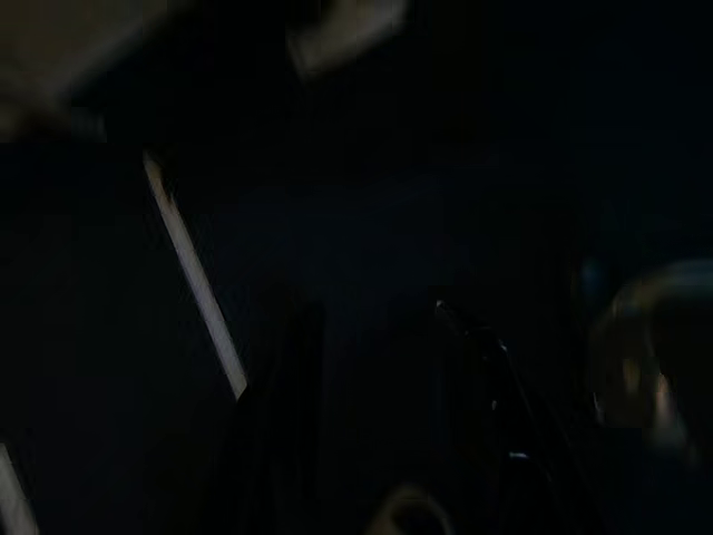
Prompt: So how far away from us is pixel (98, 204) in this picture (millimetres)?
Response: 816mm

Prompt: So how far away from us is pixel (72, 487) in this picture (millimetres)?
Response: 844mm

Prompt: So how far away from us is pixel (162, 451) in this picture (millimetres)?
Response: 788mm

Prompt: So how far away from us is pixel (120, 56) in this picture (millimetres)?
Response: 804mm

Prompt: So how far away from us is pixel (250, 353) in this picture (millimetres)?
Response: 729mm

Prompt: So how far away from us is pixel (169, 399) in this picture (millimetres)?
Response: 779mm

